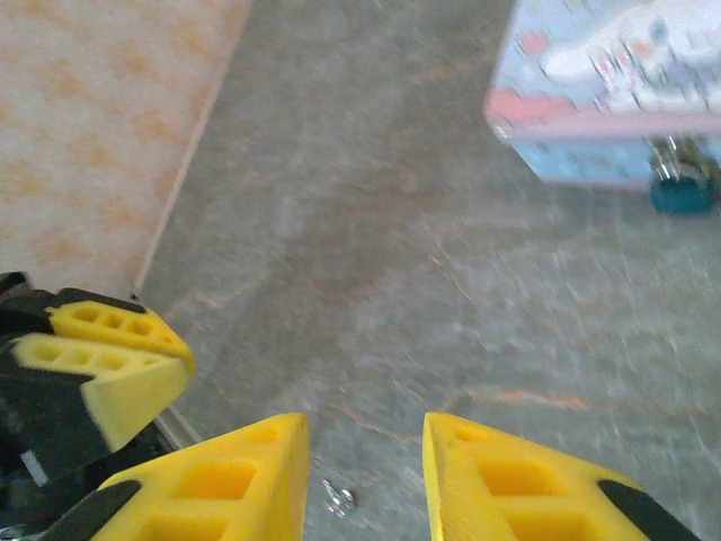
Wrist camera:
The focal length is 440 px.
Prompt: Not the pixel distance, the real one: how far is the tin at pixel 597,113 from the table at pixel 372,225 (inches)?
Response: around 7.9 inches

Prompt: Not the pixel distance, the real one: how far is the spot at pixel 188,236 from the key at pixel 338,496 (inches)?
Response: around 15.0 inches

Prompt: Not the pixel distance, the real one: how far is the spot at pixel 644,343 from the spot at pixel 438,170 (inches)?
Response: around 7.1 inches

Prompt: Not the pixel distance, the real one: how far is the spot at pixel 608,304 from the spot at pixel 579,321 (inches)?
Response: around 0.7 inches

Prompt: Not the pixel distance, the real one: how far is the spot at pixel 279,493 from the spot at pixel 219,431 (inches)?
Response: around 16.0 inches

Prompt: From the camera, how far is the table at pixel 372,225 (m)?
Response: around 0.367 meters

